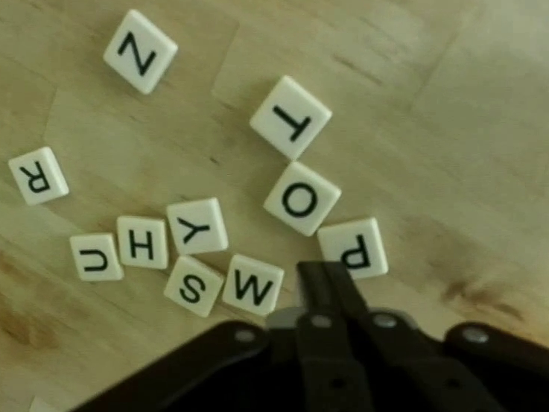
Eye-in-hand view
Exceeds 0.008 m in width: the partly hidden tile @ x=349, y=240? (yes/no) yes
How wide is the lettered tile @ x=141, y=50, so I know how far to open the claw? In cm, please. Approximately 2 cm.
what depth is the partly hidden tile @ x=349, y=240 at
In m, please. Estimated at 0.17 m.
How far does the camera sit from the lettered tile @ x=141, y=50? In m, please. About 0.17 m from the camera.
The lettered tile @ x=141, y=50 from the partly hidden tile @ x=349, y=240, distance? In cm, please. Roughly 9 cm.
